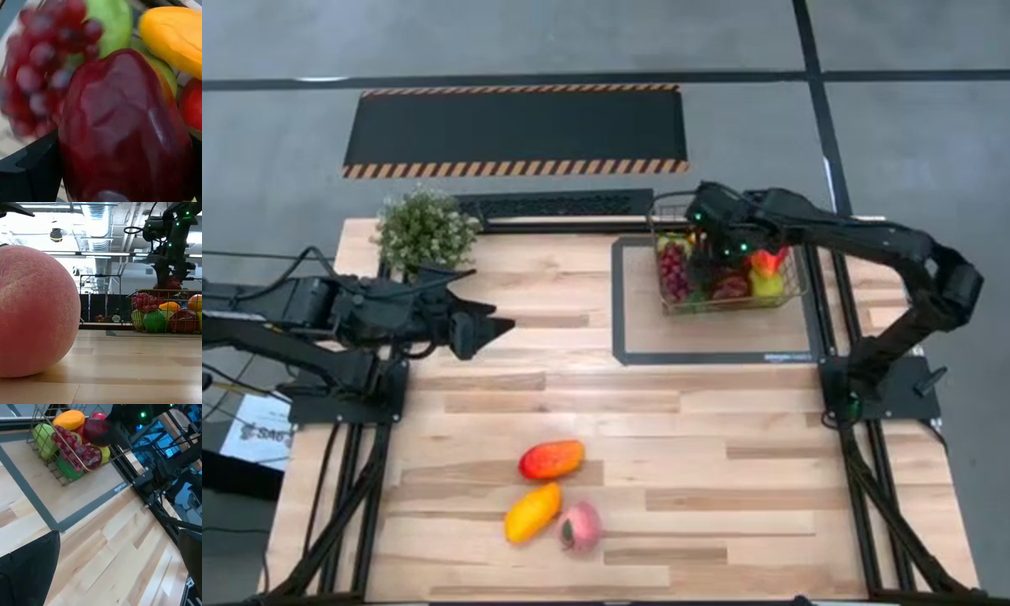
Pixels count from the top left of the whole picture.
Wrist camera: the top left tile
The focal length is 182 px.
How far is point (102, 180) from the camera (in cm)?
7.1
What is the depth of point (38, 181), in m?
0.063
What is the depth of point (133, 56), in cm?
8.2
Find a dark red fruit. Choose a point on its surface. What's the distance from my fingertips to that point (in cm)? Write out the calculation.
Where the fingertips would meet: pixel (118, 132), depth ≈ 10.9 cm
Dark red fruit: pixel (121, 123), depth ≈ 7.1 cm
Forward = object depth − fingertip depth = 7.1 − 10.9 = -3.8 cm
Right of the fingertips ≈ -0.2 cm
Down from the fingertips ≈ -1.0 cm
Distance = √(forward² + right² + down²) = √((-3.8)² + (-0.2)² + (-1.0)²) = 3.9 cm
